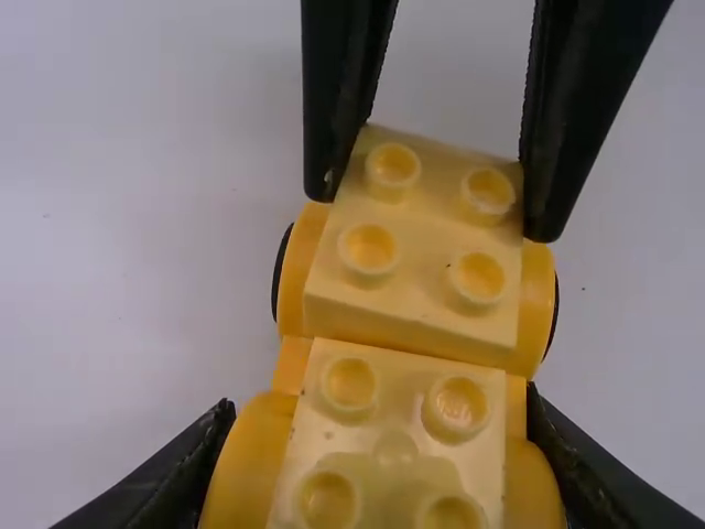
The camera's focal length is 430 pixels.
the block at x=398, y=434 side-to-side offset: 0.5 cm right
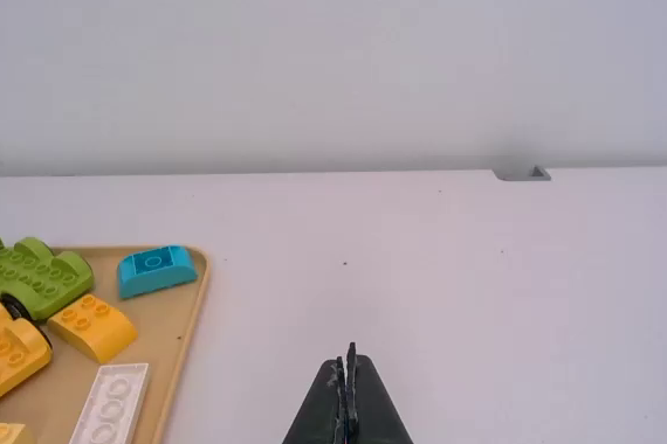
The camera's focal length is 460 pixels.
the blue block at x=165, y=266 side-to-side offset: 14.0 cm left
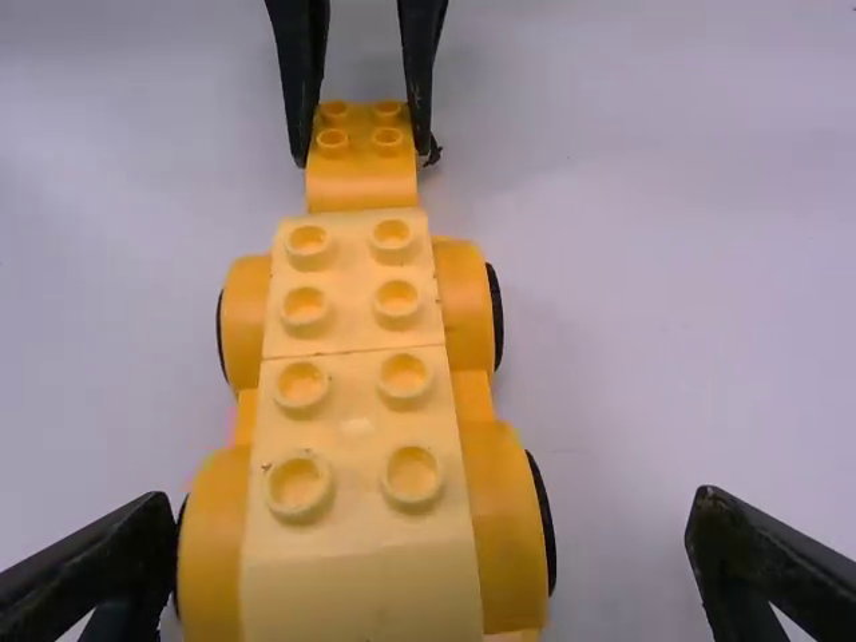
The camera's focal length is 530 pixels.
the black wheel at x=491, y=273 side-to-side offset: 1.3 cm right
